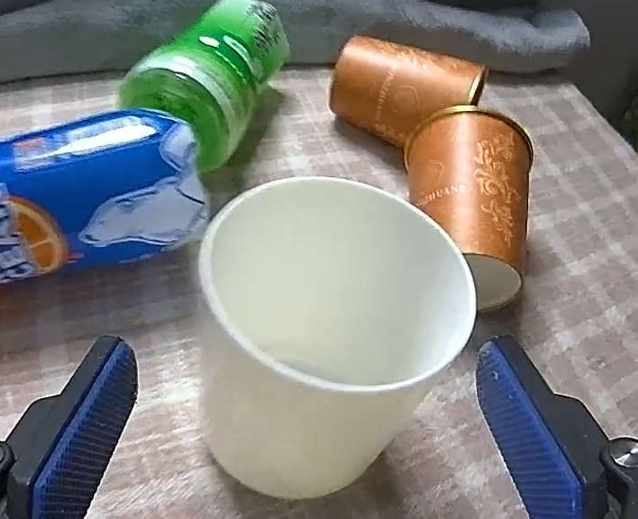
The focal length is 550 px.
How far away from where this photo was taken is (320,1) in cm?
34.9

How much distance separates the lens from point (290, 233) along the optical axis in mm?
163

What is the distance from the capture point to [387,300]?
169 mm

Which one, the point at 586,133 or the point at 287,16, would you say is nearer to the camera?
the point at 287,16

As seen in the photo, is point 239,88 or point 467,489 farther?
point 239,88

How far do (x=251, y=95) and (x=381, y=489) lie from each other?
7.69 inches

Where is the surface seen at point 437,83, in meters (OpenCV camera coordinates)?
(0.066, -0.096, 0.289)

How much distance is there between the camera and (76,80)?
1.015 ft

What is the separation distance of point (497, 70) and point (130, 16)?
293mm

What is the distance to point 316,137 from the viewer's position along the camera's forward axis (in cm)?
32.8

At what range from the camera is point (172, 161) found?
205mm

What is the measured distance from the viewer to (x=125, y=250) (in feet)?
0.688

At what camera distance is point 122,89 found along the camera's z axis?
9.63 inches

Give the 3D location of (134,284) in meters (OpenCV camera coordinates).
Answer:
(-0.081, 0.012, 0.234)

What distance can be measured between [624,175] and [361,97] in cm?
23.1

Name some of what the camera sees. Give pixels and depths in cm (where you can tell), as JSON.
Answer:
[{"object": "grey rolled blanket", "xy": [50, 33], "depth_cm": 28.1}, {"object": "white paper cup", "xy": [332, 346]}, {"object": "orange-and-blue bottle", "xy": [5, 221], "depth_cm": 17.7}, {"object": "green bottle", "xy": [211, 78], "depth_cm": 23.9}]

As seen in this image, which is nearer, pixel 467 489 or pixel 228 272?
pixel 228 272

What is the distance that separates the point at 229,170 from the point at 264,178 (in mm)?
19
